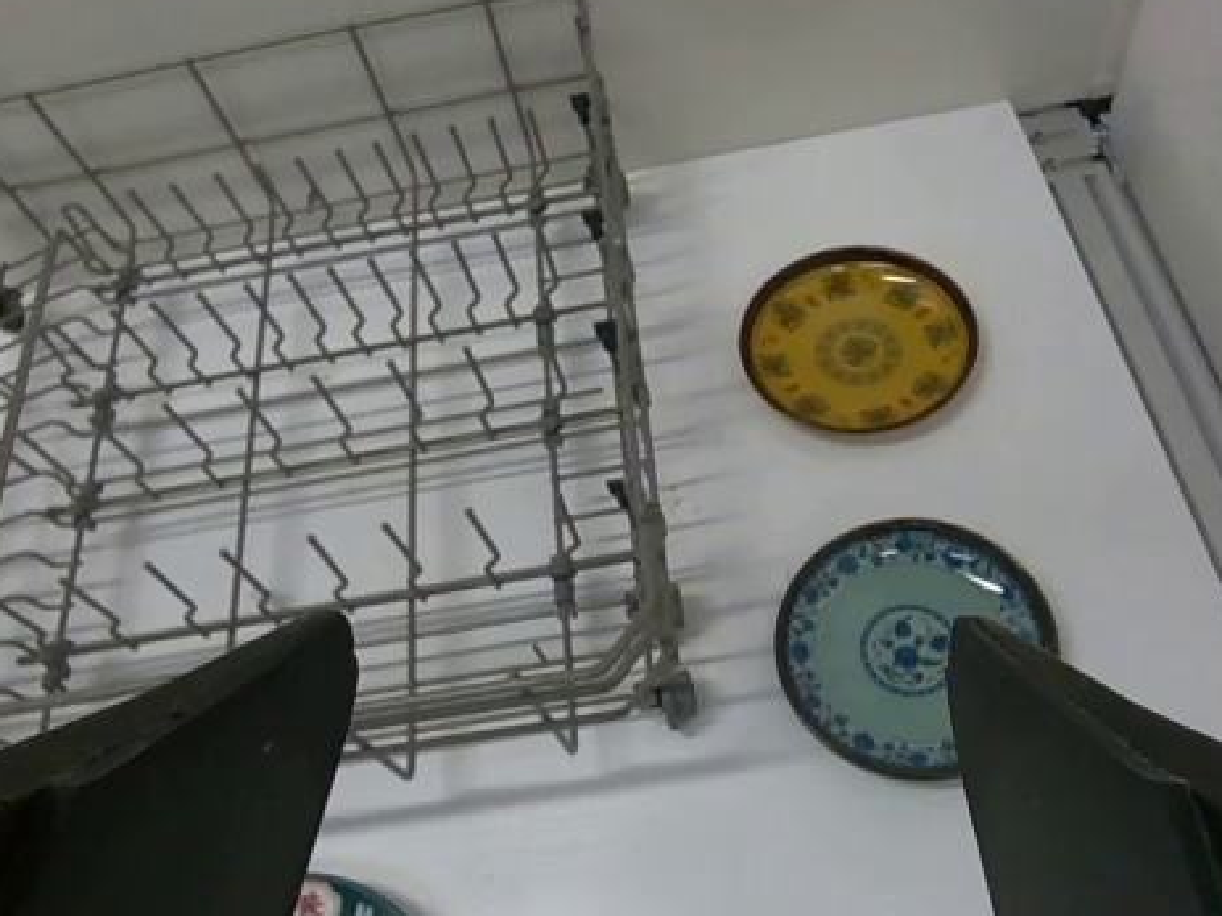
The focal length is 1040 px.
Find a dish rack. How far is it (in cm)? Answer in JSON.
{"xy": [220, 344], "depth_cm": 73.2}
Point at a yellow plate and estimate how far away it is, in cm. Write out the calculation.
Position in the image: (859, 341)
Edges: (740, 340), (977, 340)
Span in pixels = 977 - 740 = 237 px
Real span ≈ 15.2 cm
Depth = focal length × real span / span in pixels = 1040 × 15.2 / 237 = 66.7 cm
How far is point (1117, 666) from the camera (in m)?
0.556
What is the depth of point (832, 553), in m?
0.598
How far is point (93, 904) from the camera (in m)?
0.085
